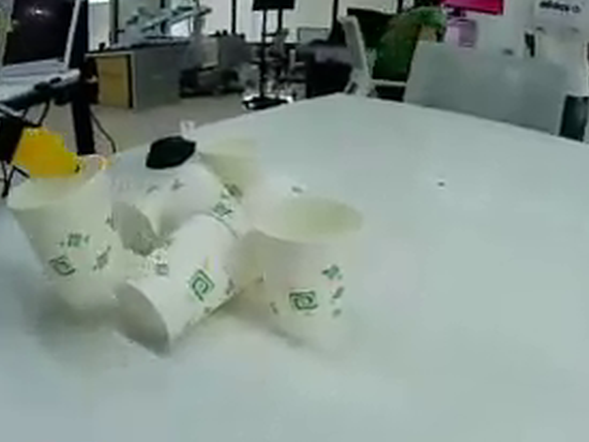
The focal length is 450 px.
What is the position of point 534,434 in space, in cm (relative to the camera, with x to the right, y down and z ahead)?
(13.9, 12.6, 21.8)

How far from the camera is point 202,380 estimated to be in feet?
0.882

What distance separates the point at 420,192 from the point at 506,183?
6.18 inches

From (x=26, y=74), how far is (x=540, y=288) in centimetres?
78.5

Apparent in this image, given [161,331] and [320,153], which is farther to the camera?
[320,153]

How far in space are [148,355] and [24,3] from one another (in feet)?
2.449

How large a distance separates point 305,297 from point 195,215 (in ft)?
0.350

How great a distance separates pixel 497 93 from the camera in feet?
3.502

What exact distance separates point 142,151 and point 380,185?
16.17 inches

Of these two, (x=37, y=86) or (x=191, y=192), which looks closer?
(x=191, y=192)

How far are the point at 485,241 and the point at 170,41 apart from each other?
501.5 centimetres

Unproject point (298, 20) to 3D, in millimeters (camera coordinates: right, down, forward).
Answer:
(11, -2463, 5176)

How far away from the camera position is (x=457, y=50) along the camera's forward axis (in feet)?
3.715

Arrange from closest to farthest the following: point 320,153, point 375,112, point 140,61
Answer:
point 320,153, point 375,112, point 140,61

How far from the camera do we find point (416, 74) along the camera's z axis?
120.3 cm

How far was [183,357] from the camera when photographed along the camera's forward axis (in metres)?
0.288

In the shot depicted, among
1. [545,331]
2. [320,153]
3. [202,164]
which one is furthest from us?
[320,153]

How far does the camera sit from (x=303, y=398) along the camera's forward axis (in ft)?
0.842

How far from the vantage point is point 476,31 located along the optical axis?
8.876ft

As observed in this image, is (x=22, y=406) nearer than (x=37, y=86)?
Yes

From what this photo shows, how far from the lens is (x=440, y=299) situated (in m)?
0.352

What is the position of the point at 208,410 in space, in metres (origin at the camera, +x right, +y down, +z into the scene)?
(-0.052, 0.111, 0.246)

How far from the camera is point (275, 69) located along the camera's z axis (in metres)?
4.775
